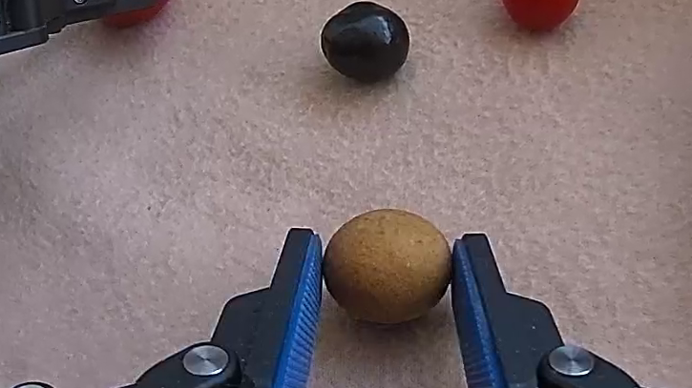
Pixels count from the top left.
Question: If you scatter-plot the objects' pixel coordinates on matplotlib's default y-up axes without inverting them, which of the small brown fruit at [388, 279] or the dark plum is plotted higher?
Answer: the small brown fruit

Question: If the photo were read like a map with north at the top, which of the small brown fruit at [388, 279] or the dark plum would be further north?
Answer: the dark plum

Question: If both were the same real size, which would look smaller in the photo: the small brown fruit at [388, 279] or the dark plum?
Answer: the dark plum

